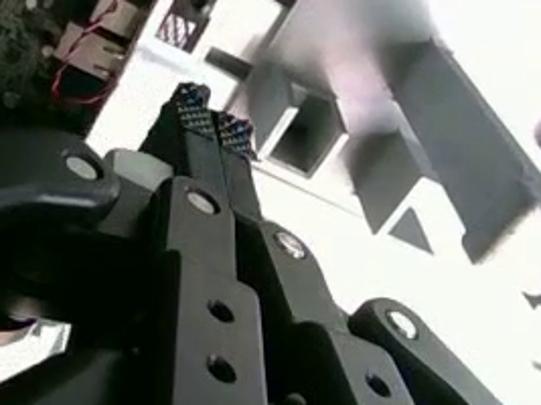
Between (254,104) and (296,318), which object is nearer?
(296,318)

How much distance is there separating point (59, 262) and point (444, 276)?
1.224 ft

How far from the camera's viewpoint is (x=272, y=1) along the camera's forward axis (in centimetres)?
36.3

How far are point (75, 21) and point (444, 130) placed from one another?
0.514 feet

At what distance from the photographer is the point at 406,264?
450 millimetres

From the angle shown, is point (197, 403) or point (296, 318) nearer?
point (197, 403)

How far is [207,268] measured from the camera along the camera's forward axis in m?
0.10

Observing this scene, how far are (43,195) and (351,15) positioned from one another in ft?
0.94

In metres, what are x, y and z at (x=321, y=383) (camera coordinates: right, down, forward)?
(0.006, 0.021, 0.096)

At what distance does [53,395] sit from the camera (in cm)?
7.6

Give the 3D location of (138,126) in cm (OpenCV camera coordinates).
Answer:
(-3.3, -1.9, 20.1)

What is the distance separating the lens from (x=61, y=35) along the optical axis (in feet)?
1.10

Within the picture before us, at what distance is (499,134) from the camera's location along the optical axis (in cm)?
30.3

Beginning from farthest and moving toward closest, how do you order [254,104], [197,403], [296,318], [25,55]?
[254,104]
[25,55]
[296,318]
[197,403]

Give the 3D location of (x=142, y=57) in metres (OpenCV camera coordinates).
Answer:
(-0.031, -0.035, 0.191)

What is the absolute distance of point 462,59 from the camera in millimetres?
382

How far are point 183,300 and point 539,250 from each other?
198 mm

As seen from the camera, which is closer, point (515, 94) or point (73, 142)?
point (73, 142)

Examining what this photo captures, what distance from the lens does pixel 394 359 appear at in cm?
11.5

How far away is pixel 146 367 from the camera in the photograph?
3.31 inches

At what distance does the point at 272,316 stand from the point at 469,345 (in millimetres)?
397

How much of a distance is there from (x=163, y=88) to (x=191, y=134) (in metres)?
0.05

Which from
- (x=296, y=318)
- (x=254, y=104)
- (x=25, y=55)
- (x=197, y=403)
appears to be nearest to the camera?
(x=197, y=403)
